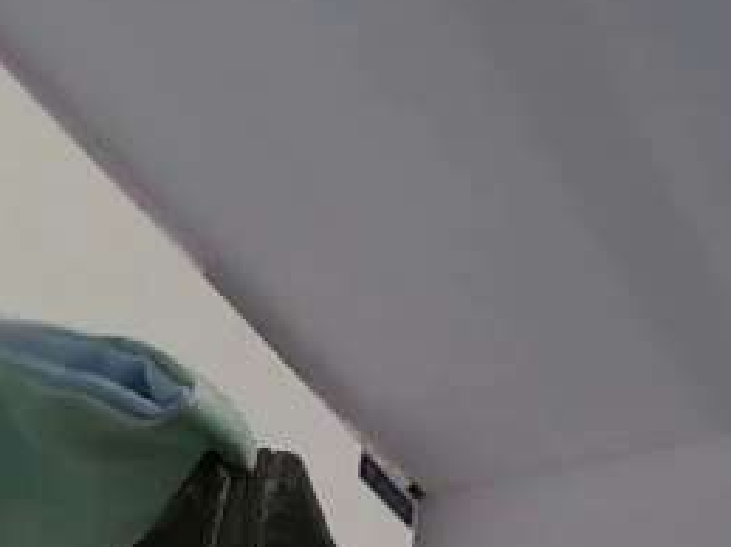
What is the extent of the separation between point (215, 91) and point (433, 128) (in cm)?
16.4

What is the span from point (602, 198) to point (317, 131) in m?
0.227

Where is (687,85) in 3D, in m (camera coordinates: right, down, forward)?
(0.222, -0.129, 0.793)

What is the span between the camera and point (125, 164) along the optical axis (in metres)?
0.895

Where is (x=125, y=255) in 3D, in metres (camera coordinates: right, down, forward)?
(-0.191, -0.014, 0.872)

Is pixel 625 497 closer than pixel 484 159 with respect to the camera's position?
No

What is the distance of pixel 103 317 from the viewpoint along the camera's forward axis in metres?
0.824

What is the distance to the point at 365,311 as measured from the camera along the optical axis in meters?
1.005

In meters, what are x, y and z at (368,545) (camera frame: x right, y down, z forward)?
(0.002, 0.266, 1.070)

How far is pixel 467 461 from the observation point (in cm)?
116.9

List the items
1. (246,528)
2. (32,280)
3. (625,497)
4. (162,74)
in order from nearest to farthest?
1. (246,528)
2. (32,280)
3. (162,74)
4. (625,497)

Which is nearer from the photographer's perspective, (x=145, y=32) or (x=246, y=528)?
(x=246, y=528)

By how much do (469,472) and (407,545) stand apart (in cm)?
10.5

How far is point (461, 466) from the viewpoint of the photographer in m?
1.180

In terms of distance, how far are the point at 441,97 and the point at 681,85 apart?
0.166 meters

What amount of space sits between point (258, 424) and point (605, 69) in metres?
0.414

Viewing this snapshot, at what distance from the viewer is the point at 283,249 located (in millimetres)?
955

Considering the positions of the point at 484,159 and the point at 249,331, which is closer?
the point at 484,159

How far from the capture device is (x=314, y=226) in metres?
0.931

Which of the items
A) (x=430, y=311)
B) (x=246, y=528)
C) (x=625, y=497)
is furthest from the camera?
(x=625, y=497)

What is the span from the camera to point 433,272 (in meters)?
0.960

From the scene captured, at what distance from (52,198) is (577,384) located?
0.518 m

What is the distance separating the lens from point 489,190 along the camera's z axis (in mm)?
883
